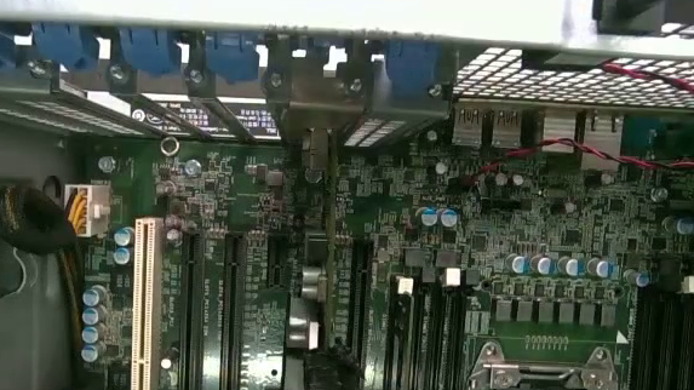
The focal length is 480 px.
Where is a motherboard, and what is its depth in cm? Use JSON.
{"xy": [429, 277], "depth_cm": 21.5}
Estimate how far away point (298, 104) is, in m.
0.12
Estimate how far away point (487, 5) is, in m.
0.08
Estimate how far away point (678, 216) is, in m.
0.23
